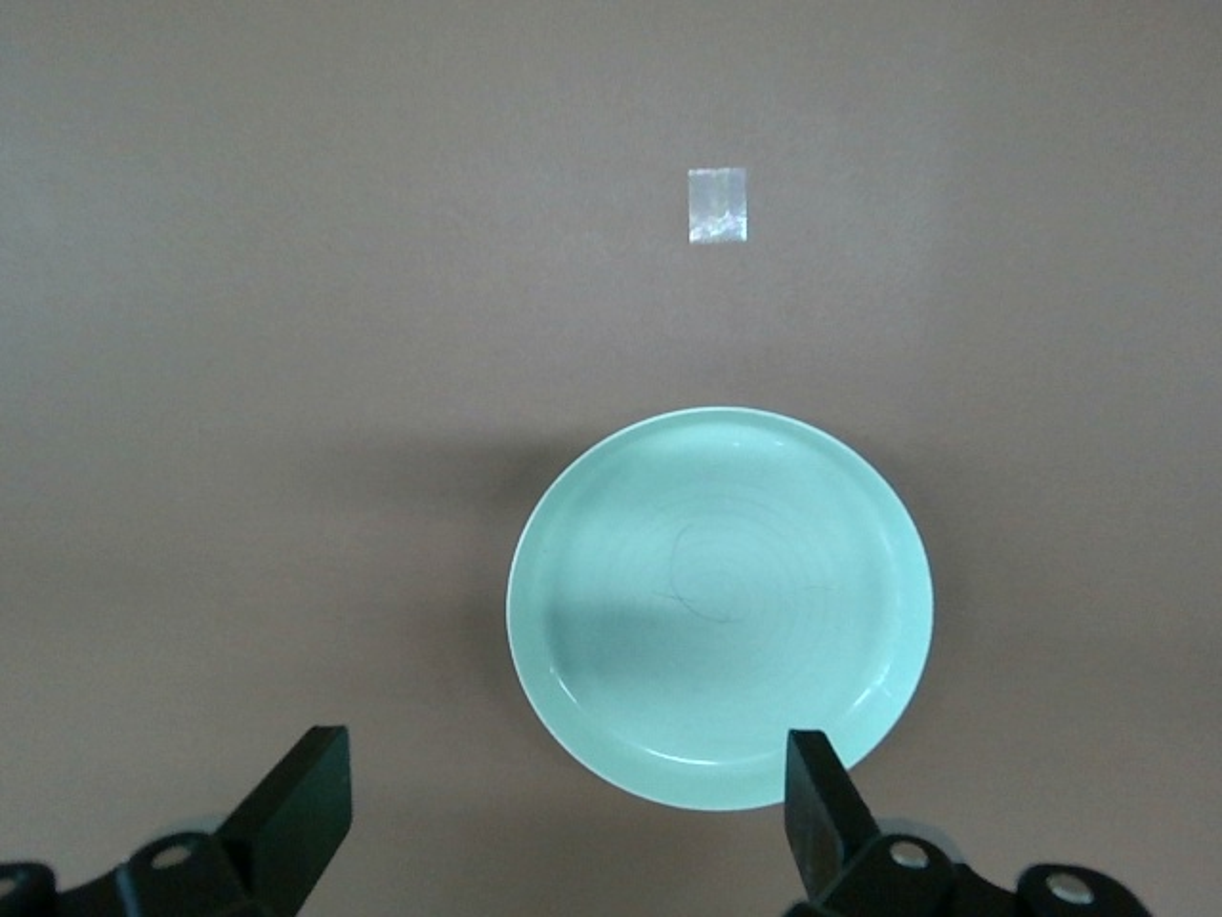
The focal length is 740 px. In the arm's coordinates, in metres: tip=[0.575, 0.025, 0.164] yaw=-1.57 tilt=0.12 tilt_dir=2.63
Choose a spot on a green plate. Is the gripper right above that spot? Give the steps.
Green plate: pixel (718, 577)
Going straight down, the gripper lands at: (616, 534)
Offset right in the image ~ 0.045 m
Offset up in the image ~ -0.020 m
Image right, in the arm's axes = (cos(yaw), sin(yaw)) = (cos(-1.57), sin(-1.57)) = (0.001, -1.000)
Image up, in the arm's axes = (-sin(yaw), cos(yaw)) = (1.000, 0.001)
Move = offset right * image right + offset up * image up = 0.045 * (0.001, -1.000) + (-0.020) * (1.000, 0.001) = (-0.020, -0.045) m
New position = tip + move = (0.575, 0.025) + (-0.020, -0.045) = (0.555, -0.020) m
Length of the move = sqrt((-0.020)**2 + (-0.045)**2) = 0.049 m
Lined up (within 0.02 m)? 0.049 >= 0.02, so no
